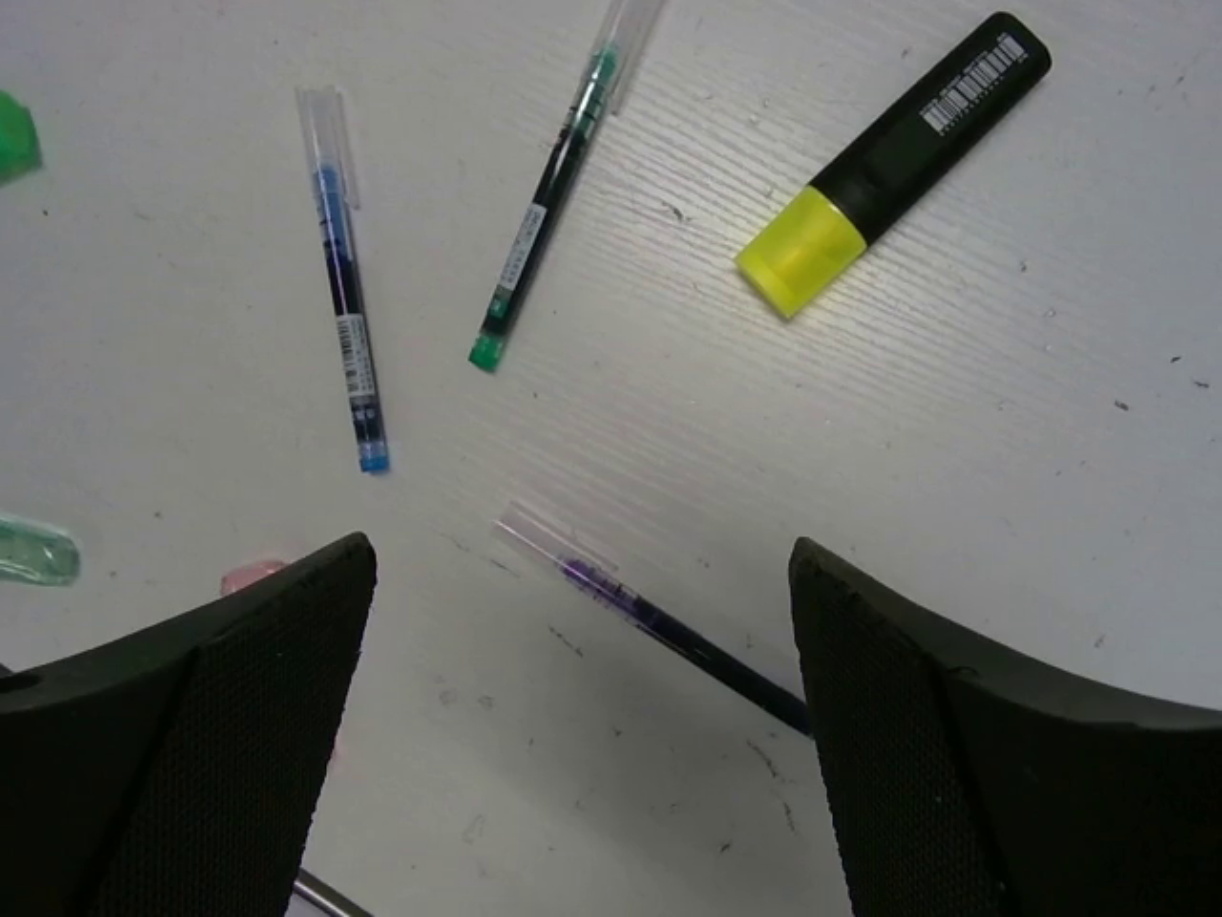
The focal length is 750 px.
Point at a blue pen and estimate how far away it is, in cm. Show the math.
Position in the image: (344, 287)
Endpoints: (318, 90), (378, 473)
Size in the image = √((378 − 318)² + (473 − 90)²) = 388 px
Real size ≈ 14.4 cm
Distance = focal length × real size / size in the image = 750 × 14.4 / 388 = 27.8 cm
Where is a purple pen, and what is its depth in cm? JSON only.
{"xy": [659, 621], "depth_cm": 25.9}
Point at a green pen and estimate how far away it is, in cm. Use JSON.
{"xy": [545, 201], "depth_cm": 25.2}
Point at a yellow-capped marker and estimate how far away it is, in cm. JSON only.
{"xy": [894, 163], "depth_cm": 22.2}
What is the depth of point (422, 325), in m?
0.273
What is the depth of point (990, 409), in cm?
23.4
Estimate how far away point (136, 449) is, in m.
0.305
